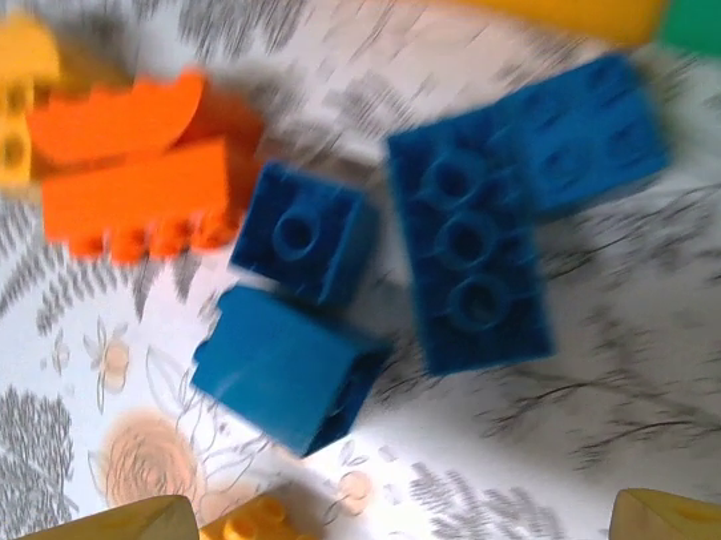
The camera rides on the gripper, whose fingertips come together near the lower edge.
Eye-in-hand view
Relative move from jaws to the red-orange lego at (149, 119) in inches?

left by 2.8, up by 2.4 and forward by 3.4

